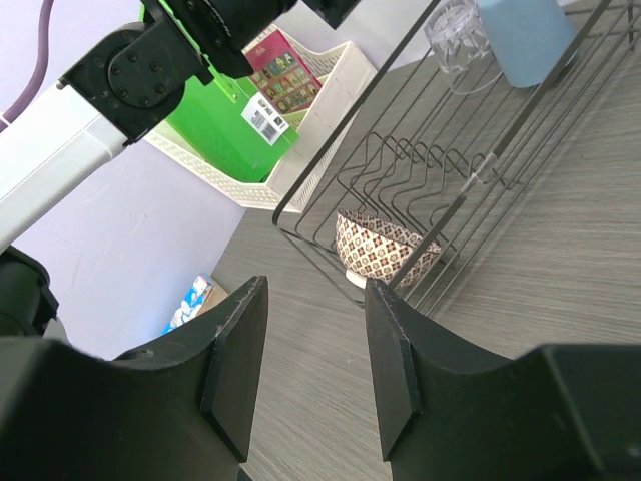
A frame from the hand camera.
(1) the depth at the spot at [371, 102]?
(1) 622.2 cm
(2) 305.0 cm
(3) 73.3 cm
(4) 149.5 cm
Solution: 3
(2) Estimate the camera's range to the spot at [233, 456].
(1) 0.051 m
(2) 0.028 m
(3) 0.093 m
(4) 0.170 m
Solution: 3
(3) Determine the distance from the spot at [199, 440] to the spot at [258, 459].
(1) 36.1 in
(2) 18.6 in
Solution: 2
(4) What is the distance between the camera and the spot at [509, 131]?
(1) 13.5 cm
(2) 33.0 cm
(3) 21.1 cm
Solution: 2
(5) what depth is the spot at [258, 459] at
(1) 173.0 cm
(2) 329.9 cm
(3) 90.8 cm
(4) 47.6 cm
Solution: 4
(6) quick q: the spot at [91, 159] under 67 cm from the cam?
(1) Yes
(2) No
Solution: 1
